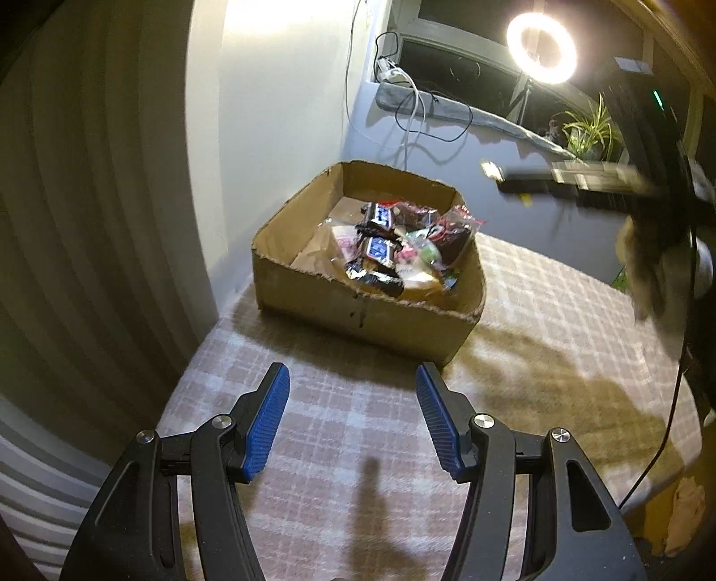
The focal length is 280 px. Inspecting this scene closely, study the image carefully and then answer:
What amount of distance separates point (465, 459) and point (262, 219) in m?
0.286

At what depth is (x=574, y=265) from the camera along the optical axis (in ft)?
2.531

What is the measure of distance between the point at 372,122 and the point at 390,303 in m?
0.675

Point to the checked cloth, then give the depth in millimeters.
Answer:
(537, 335), 246 millimeters

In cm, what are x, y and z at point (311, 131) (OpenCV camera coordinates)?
(-6.0, -24.2, 34.9)

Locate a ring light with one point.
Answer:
[542,47]

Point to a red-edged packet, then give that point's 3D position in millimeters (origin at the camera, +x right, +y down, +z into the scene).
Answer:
(454,230), at (93, -59, 233)

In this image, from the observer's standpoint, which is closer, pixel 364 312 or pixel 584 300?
pixel 364 312

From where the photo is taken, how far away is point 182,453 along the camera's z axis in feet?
0.201

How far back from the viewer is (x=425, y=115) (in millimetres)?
593

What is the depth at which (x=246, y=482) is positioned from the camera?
6.0 centimetres

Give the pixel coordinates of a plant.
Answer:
(591, 130)

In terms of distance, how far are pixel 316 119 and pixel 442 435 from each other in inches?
16.63

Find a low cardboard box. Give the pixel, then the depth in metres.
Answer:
(358, 309), 0.173 metres

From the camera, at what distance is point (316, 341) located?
0.664 ft

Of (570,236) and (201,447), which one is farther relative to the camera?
(570,236)

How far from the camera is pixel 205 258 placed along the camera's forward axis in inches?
6.58

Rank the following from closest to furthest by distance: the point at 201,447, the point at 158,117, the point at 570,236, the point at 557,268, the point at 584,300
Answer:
the point at 201,447
the point at 158,117
the point at 584,300
the point at 557,268
the point at 570,236

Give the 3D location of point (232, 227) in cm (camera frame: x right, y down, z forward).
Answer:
(-10.4, -6.0, 21.8)

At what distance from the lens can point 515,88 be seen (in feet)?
3.129

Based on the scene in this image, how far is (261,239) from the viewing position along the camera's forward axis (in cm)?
19.5

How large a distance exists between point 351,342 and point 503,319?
0.540 feet
